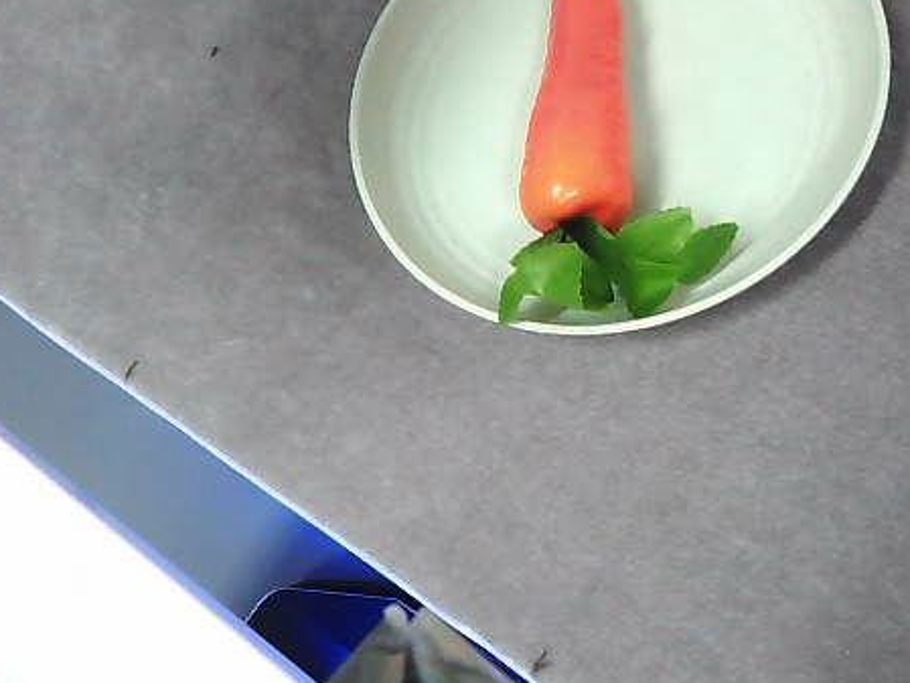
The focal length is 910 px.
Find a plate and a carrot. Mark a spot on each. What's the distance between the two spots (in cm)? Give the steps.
Plate: pixel (756, 76), depth ≈ 35.0 cm
Carrot: pixel (578, 140), depth ≈ 32.4 cm
Gap across the image ≈ 8.0 cm
Depth gap = 35.0 - 32.4 = 2.6 cm
Straight-line distance = sqrt(gap across the image^2 + depth gap^2) = sqrt(8.0^2 + 2.6^2) = 8.4 cm
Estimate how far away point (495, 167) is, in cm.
37.3
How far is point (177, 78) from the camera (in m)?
0.432
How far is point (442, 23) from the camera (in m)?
0.392
